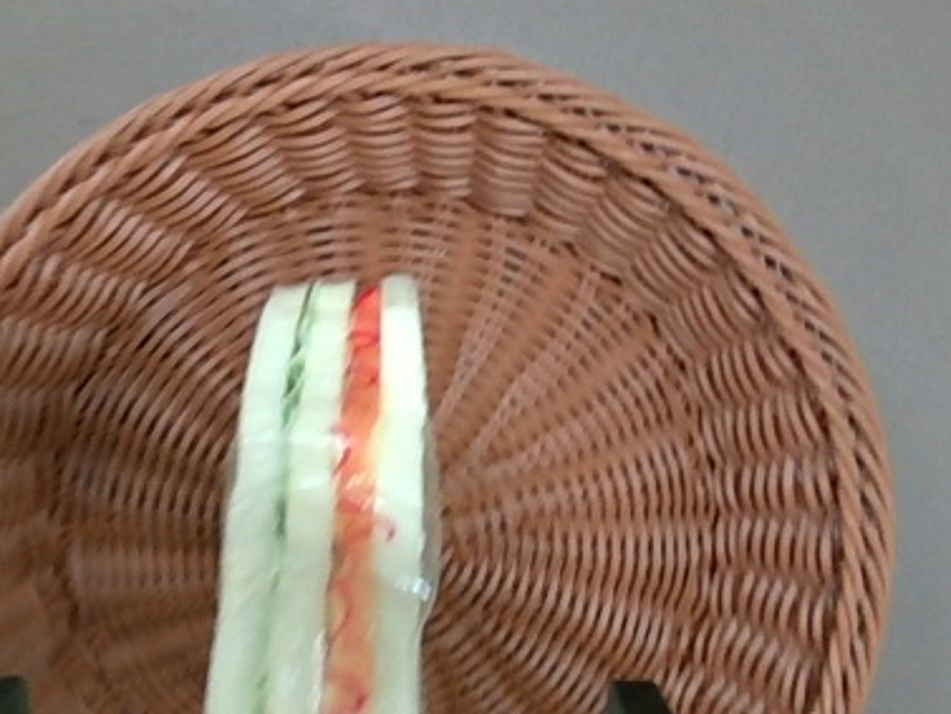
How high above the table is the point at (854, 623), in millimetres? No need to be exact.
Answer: It's 61 millimetres up.
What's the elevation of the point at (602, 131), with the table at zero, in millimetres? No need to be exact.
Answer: It's 59 millimetres up.
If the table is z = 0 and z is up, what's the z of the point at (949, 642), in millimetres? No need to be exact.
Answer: Its height is 0 millimetres.
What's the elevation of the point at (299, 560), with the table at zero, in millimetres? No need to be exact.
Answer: It's 104 millimetres up.
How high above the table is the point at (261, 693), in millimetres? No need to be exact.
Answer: Its height is 122 millimetres.
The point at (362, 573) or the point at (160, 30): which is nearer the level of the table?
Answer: It's the point at (160, 30).
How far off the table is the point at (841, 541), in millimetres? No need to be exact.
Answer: Its height is 58 millimetres.
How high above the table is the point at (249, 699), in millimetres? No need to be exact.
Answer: Its height is 123 millimetres.
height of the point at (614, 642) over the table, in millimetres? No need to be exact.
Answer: It's 15 millimetres up.
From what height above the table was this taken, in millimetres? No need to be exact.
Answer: It's 333 millimetres up.
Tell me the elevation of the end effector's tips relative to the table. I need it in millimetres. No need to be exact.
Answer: I'd estimate 175 millimetres.
